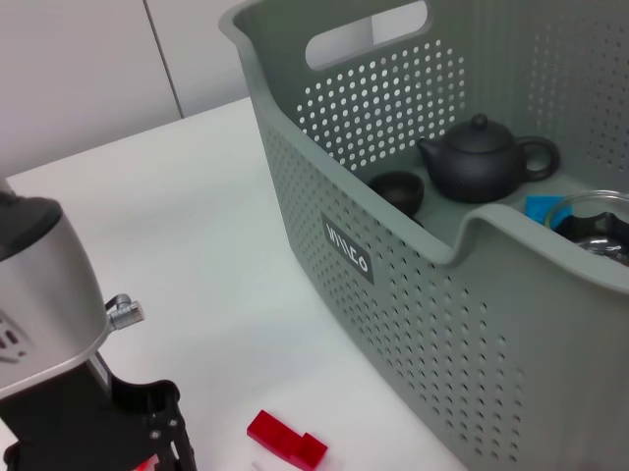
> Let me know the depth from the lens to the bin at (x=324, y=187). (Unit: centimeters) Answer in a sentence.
The z-distance from the camera to the bin at (x=324, y=187) is 32.6cm.
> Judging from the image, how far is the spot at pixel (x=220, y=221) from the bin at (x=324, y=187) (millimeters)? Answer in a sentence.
Between the spot at pixel (x=220, y=221) and the bin at (x=324, y=187), the distance is 248mm.
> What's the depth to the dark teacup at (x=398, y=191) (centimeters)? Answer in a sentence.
The dark teacup at (x=398, y=191) has a depth from the camera of 51.3cm.
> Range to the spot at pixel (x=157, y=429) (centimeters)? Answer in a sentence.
Along the camera's viewing axis, the spot at pixel (x=157, y=429) is 28.3cm out.
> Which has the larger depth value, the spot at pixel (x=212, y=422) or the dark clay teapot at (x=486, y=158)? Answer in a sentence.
For the spot at pixel (x=212, y=422) versus the dark clay teapot at (x=486, y=158), the deeper object is the dark clay teapot at (x=486, y=158).
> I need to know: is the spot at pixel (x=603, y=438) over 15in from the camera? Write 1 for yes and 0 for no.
0
